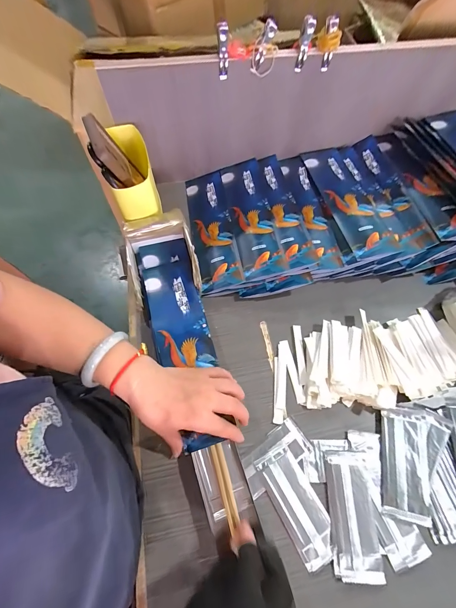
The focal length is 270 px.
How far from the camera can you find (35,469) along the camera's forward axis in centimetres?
16.6

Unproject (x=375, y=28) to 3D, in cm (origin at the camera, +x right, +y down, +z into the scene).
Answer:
(34.7, -64.7, 63.8)

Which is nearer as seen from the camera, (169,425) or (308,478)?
(169,425)

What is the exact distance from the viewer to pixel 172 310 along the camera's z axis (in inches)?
16.31

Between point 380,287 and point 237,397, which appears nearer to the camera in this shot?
point 237,397

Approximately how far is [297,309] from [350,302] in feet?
0.30

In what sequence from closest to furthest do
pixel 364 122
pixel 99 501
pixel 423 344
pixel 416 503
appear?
pixel 99 501, pixel 416 503, pixel 423 344, pixel 364 122

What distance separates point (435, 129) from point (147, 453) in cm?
73.7

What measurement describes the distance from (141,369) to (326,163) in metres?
0.51

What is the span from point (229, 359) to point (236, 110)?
1.478 ft

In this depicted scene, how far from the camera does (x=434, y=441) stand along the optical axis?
1.138 ft

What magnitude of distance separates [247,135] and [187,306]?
0.40 m

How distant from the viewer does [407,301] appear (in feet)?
1.49

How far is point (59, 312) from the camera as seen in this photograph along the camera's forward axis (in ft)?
0.97

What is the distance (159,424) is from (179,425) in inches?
0.87

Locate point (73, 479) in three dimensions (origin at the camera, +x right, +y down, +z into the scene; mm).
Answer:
(-107, 121, 188)

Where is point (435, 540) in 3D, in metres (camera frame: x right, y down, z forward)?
(0.241, 0.275, 0.315)

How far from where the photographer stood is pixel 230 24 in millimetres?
825

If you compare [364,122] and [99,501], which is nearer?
[99,501]

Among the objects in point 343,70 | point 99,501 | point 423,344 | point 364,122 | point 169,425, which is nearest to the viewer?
point 99,501

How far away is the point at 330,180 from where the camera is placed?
1.681ft

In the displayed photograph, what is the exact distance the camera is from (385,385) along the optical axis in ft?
1.20

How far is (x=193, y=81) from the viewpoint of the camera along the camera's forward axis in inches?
17.56
